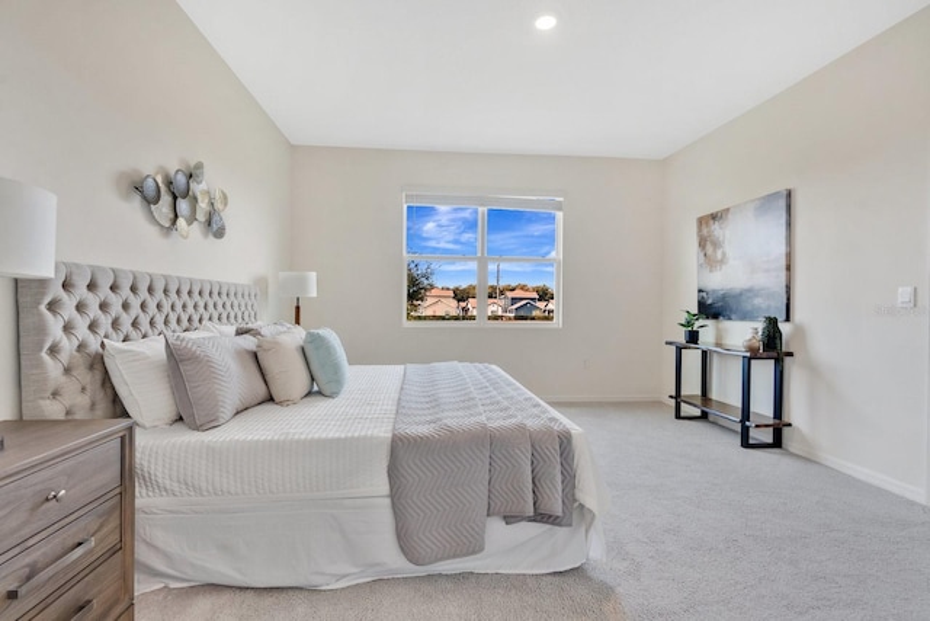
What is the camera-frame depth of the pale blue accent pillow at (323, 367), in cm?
240.6
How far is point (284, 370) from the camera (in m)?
2.244
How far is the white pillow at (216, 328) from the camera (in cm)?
260.2
